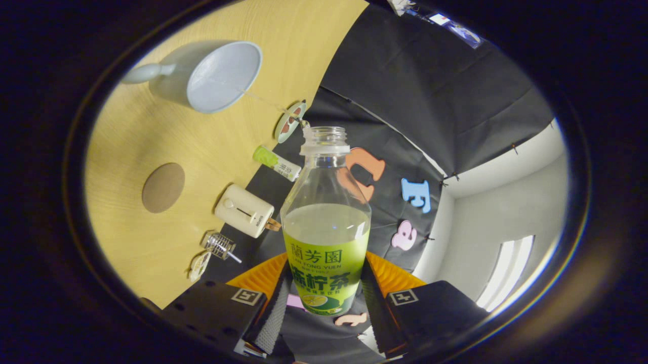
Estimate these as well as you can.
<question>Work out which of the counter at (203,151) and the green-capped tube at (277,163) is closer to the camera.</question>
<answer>counter</answer>
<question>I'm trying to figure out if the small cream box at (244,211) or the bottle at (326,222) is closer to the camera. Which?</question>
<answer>bottle</answer>
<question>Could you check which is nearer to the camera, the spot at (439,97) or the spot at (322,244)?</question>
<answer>spot at (322,244)</answer>
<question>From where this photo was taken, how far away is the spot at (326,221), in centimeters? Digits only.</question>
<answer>9.1</answer>
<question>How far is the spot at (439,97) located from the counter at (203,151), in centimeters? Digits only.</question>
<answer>115.8</answer>
